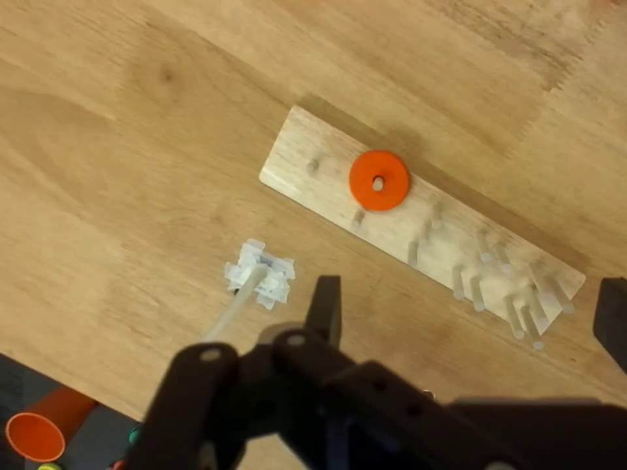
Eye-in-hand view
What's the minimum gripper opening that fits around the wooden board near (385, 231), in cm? 5.4 centimetres
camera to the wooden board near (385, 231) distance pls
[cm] 31.1 centimetres
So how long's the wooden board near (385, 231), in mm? 216 millimetres
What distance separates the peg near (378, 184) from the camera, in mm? 285 millimetres
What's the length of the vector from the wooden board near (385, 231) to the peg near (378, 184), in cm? 3.9 centimetres
